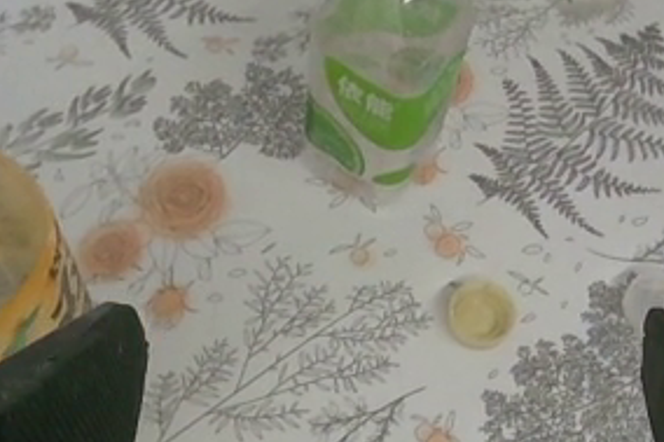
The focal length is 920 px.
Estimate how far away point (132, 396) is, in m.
0.147
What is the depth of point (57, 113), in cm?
45.1
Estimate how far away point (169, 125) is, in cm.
45.5
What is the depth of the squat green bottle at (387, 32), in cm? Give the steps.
Real size ≈ 6.1 cm
Edge pixels: (319, 10), (464, 58)
Size in pixels = √((464 − 319)² + (58 − 10)²) = 153 px
Distance from the camera = focal length × real size / size in pixels = 920 × 6.1 / 153 = 36.7 cm
